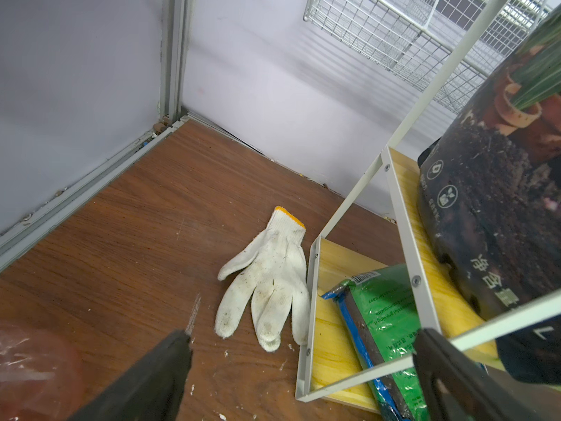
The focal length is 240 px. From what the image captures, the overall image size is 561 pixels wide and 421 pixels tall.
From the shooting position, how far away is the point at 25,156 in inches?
11.54

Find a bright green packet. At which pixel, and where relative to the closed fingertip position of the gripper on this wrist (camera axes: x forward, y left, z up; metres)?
[381, 320], offset (0.153, -0.102, -0.062)

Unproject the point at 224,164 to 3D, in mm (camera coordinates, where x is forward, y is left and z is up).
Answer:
(458, 104, 83)

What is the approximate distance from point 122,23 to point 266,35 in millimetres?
211

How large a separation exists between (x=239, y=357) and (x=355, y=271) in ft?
0.650

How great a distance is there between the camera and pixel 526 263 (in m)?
0.112

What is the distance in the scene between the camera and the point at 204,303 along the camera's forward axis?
29.1cm

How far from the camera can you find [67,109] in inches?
12.43

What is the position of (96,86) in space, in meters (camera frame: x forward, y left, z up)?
(0.341, 0.248, 0.159)

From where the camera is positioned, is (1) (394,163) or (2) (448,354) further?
(1) (394,163)

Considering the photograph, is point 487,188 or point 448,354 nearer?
point 448,354

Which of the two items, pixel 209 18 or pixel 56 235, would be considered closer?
pixel 56 235

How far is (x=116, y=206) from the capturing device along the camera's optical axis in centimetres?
32.9

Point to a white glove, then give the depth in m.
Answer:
[269, 277], 0.322 m

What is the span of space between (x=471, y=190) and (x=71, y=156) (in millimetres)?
469

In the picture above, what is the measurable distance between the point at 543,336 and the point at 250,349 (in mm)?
253

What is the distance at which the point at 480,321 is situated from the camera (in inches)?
5.57

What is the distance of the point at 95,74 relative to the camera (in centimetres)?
33.2

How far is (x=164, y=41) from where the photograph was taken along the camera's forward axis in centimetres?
42.4
